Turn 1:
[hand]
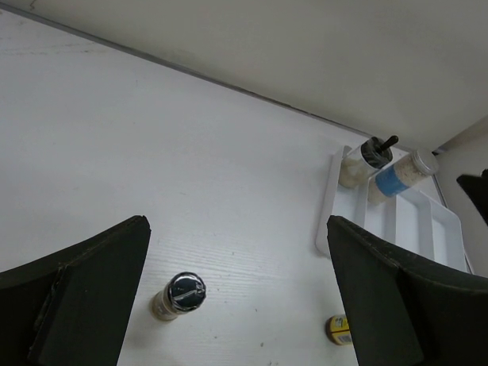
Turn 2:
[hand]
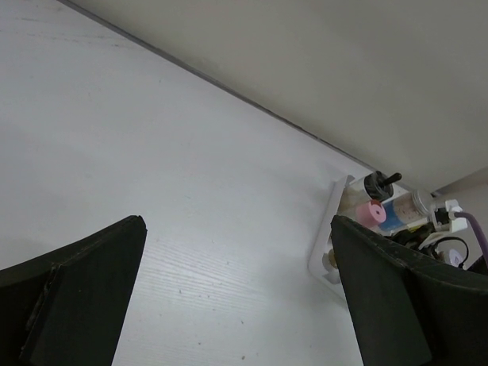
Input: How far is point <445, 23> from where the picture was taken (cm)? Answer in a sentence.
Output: It's about 52.4cm away.
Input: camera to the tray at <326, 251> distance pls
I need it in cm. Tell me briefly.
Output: Looks like 60.3cm.
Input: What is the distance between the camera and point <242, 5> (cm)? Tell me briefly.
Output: About 53.4cm from the camera.
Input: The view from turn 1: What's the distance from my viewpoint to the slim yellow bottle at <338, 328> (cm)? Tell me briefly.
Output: 47.3cm, roughly.
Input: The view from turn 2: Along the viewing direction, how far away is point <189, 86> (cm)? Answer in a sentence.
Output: Point <189, 86> sits about 61.1cm away.
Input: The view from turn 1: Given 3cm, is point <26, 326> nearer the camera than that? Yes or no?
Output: no
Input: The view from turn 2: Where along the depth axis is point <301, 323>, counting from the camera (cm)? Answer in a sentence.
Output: The depth is 51.1cm.
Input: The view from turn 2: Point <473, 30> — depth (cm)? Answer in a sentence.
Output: Point <473, 30> sits about 52.9cm away.
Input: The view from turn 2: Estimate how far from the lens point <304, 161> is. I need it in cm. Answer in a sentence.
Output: Point <304, 161> sits about 69.8cm away.
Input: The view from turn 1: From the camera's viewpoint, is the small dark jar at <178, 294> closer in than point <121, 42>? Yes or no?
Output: yes
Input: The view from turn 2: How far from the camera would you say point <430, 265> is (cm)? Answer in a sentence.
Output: The camera is 8.5cm from point <430, 265>.
